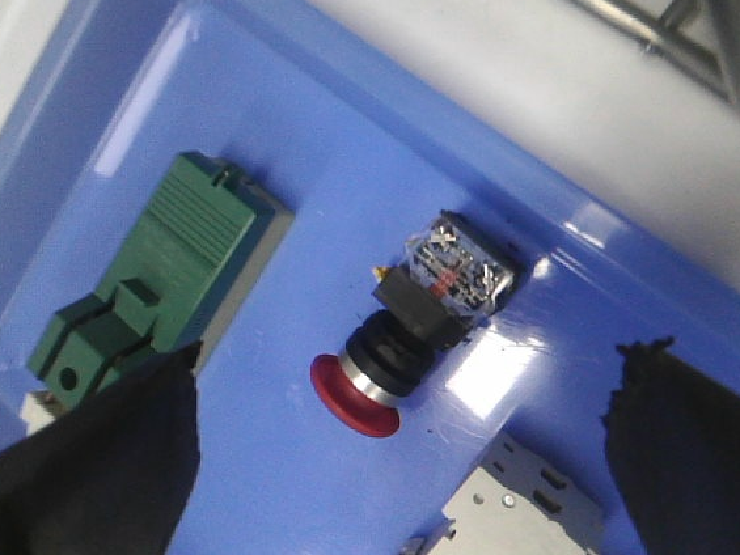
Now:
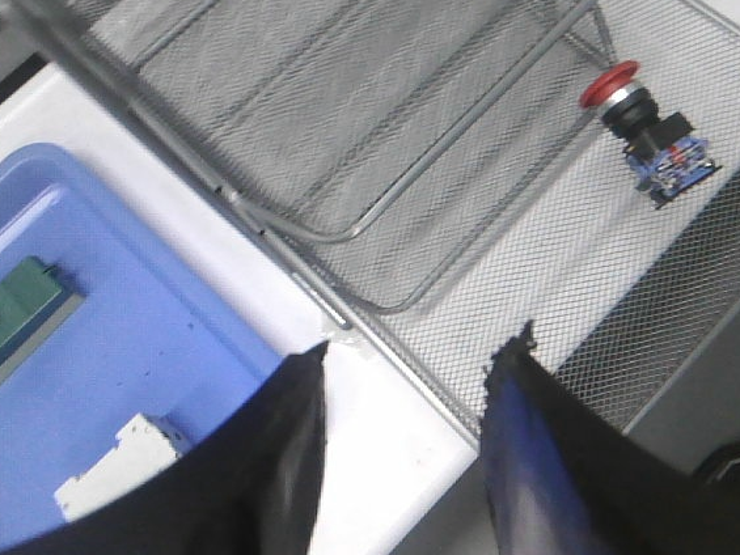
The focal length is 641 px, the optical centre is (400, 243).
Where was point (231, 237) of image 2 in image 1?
[553, 47]
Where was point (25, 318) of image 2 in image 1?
[207, 276]
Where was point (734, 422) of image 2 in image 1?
out of view
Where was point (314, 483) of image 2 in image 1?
on the gripper
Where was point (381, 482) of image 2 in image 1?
out of view
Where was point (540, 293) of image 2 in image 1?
out of view
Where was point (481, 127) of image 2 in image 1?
out of view
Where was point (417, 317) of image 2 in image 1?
out of view
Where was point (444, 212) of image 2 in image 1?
out of view
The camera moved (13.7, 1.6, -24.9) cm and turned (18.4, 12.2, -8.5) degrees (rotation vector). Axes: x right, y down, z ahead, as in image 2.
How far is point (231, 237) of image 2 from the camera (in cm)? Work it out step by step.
Match in image 1: (553, 47)
Lens distortion: small
Corrected for the turn = (553, 47) rotated by (-18.4, -12.2, 8.5) degrees = (420, 274)
Shift in x = 420 − 231 = 189 px
Pixels from centre = 420 − 400 = 20 px
Depth = (focal length × move right − pixels from centre × move ahead) / shift = (641 × 13.7 − 20 × (-24.9)) / 189 = (8781.7 − (-498)) / 189 = 9279.7 / 189 = 49.1 cm
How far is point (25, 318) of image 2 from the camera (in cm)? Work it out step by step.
Match in image 1: (207, 276)
Lens distortion: small
Corrected for the turn = (207, 276) rotated by (-18.4, -12.2, 8.5) degrees = (5, 461)
Shift in y = 461 − 318 = 143 px
Pixels from centre = 461 − 243 = 218 px
Depth = (focal length × move down − pixels from centre × move ahead) / shift = (641 × 1.6 − 218 × (-24.9)) / 143 = (1025.6 − (-5428.2)) / 143 = 6453.8 / 143 = 45.1 cm
